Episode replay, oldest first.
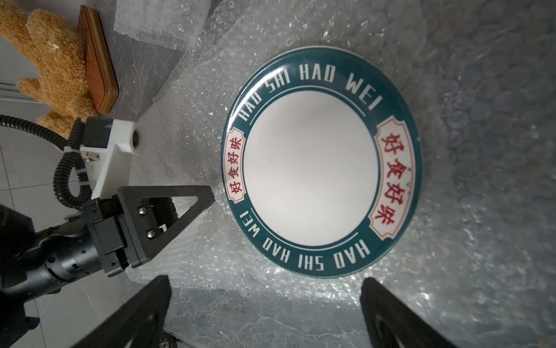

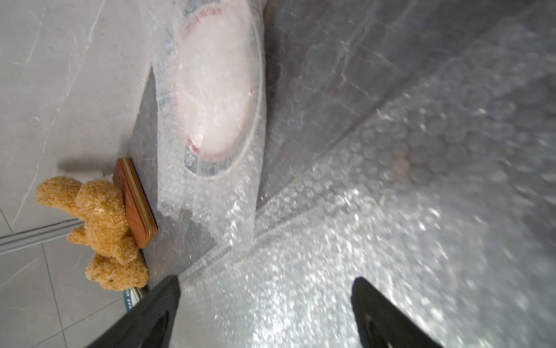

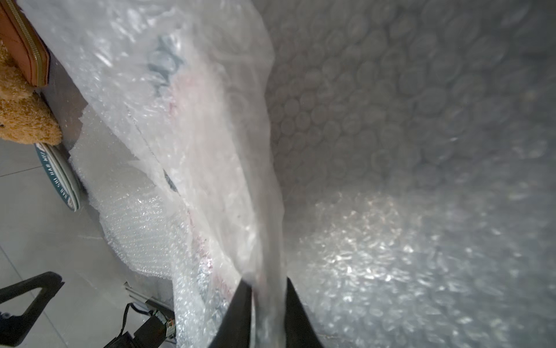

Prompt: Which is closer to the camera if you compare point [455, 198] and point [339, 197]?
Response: Point [455, 198] is closer to the camera.

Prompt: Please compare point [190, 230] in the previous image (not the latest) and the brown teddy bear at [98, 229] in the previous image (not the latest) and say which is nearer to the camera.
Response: Point [190, 230] in the previous image (not the latest) is closest.

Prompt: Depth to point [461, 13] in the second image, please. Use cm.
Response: 10.7 cm, roughly.

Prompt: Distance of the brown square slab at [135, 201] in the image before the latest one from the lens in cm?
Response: I'd estimate 42.5 cm.

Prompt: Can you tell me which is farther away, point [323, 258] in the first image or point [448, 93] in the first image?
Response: Looks like point [323, 258] in the first image.

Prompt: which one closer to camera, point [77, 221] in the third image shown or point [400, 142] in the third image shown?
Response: Point [400, 142] in the third image shown, it seems.

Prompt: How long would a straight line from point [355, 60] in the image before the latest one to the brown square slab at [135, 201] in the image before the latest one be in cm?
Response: 47.5 cm

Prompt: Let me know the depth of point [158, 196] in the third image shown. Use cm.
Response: Depth: 25.8 cm.

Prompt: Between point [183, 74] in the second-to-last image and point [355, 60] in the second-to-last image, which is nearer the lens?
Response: Closer: point [355, 60] in the second-to-last image

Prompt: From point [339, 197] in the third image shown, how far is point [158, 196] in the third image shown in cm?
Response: I'd say 23.4 cm.

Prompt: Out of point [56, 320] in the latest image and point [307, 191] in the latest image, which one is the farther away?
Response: Farther: point [56, 320] in the latest image

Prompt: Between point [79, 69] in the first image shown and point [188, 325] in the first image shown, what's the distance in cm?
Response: About 55.3 cm.

